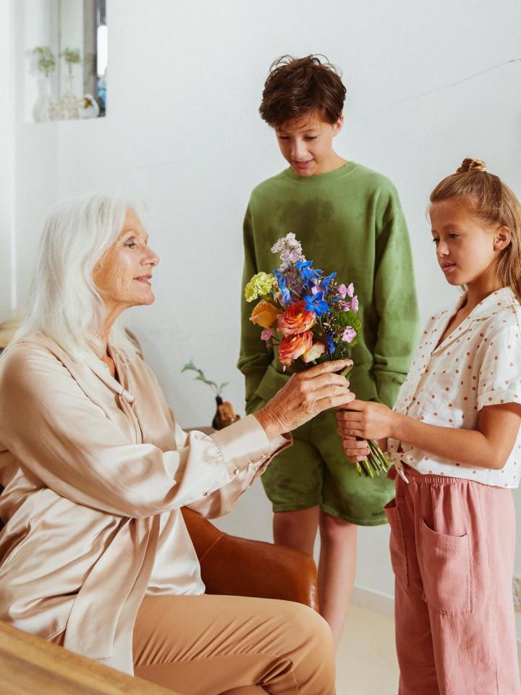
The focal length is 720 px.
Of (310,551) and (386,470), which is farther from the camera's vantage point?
(310,551)

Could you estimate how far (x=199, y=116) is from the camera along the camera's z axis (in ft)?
10.7

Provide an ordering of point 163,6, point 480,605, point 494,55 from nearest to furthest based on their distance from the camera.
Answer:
point 480,605 → point 494,55 → point 163,6

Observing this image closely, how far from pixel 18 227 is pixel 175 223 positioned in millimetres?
740

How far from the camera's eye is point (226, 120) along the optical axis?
3.19m

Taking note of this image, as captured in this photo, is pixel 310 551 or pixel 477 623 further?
pixel 310 551

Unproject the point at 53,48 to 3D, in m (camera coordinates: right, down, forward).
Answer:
(-1.04, -1.50, 3.62)

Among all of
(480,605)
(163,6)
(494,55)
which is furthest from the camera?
(163,6)

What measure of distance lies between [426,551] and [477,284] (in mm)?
667

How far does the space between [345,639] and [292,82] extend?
6.77 feet

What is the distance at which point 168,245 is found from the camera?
136 inches

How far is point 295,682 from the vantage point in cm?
164

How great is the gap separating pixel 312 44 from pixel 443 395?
5.73 feet

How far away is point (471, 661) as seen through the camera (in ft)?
5.60

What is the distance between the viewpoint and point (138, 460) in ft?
5.35

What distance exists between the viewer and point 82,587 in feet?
5.24

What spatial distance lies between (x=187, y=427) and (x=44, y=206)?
4.30ft

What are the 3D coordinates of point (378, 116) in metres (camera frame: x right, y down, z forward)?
(0.45, -0.88, 2.73)

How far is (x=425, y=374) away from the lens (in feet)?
6.04

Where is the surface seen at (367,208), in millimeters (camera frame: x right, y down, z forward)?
(347, -453, 2340)

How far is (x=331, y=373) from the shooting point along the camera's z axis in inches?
71.5

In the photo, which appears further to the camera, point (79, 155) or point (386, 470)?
point (79, 155)

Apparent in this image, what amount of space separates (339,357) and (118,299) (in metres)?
0.60
